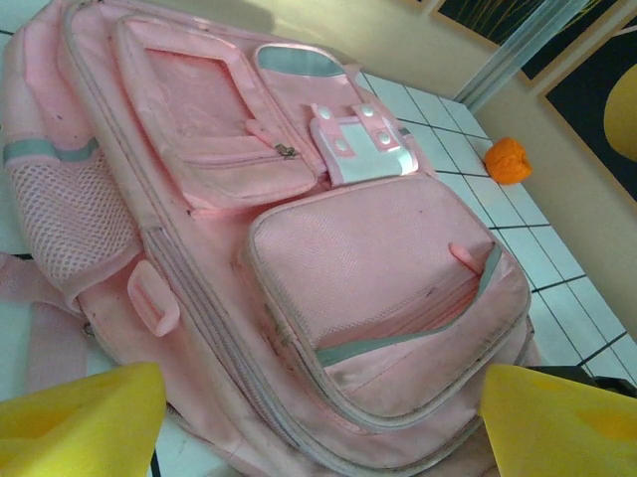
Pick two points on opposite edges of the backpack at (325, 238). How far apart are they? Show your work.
True size ≈ 32.7 cm
Endpoints: (27, 238), (495, 238)
Size in pixels = 495 − 27 = 468 px
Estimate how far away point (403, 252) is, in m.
0.279
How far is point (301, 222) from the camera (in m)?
0.250
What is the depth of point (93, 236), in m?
0.202
